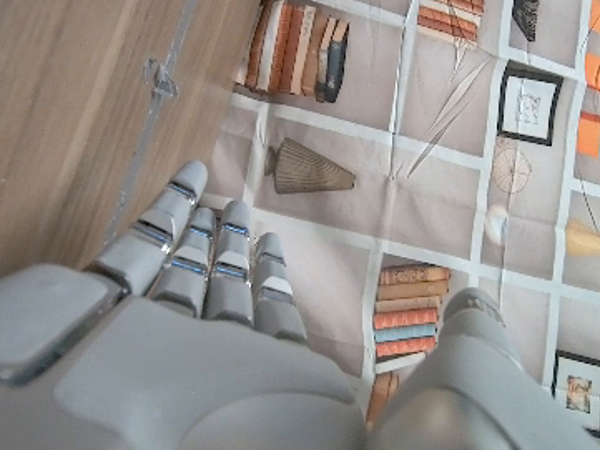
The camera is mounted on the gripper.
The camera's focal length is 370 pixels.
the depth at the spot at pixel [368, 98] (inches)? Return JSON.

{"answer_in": 22.5}

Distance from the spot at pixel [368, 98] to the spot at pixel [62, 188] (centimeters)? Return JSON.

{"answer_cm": 48.0}

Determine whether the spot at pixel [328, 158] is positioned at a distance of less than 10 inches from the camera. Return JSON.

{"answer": false}

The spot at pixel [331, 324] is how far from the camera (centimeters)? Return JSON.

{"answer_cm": 52.9}

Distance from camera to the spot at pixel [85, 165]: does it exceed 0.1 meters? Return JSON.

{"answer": true}

